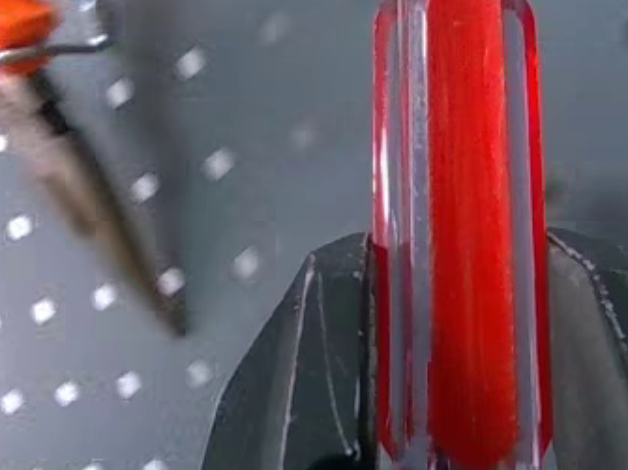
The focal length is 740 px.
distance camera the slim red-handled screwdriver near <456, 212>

8.6 cm

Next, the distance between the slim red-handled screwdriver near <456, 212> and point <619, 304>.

2.1 cm

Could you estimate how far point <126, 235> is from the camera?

17.4 cm

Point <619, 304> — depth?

7.8 cm

